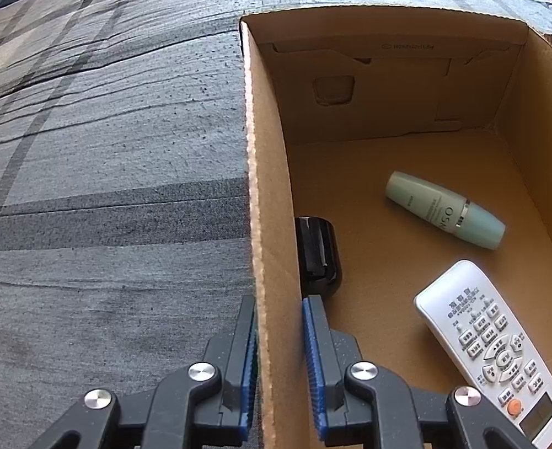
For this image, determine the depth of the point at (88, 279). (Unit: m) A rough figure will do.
about 0.22 m
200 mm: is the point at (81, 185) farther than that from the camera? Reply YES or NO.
YES
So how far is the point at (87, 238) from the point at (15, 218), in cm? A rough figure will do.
about 11 cm
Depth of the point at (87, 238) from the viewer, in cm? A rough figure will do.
about 24 cm
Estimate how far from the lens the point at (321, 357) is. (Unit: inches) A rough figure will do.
about 3 in
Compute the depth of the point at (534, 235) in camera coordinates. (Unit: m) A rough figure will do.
about 0.20 m
